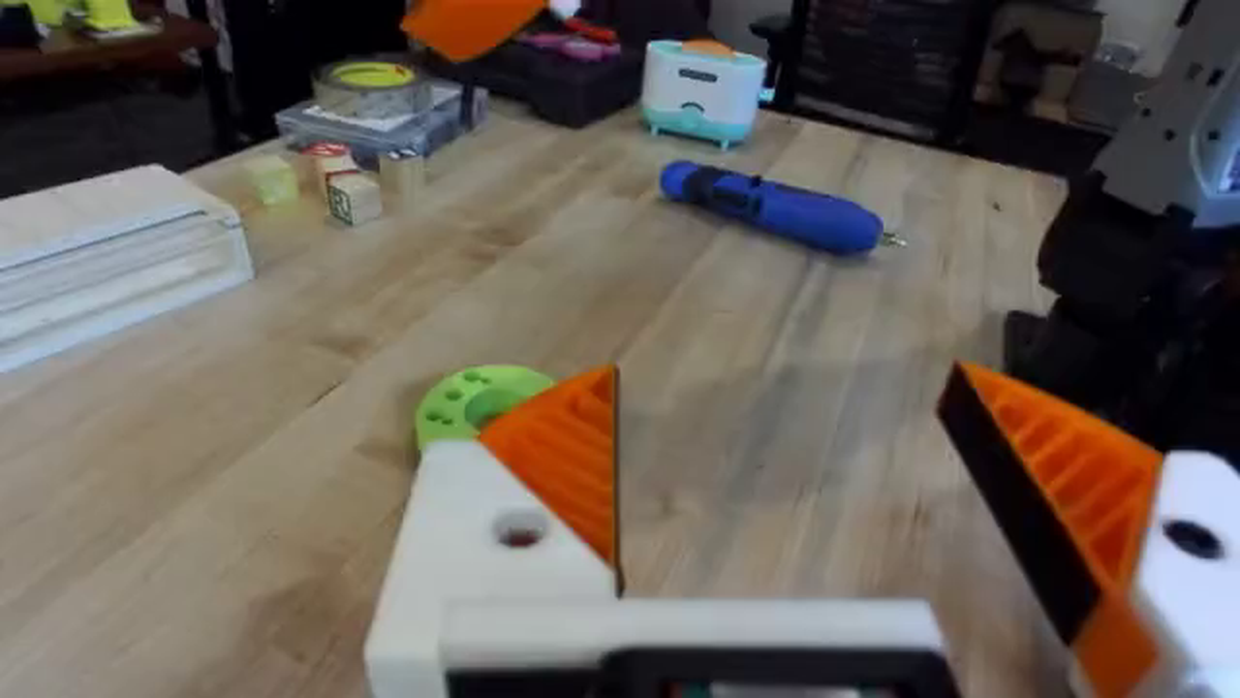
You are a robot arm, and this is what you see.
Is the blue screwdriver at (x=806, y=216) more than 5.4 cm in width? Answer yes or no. No.
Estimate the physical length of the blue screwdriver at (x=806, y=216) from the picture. Around 23.4 cm, longest side.
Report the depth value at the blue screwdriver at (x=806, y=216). 60.9 cm.
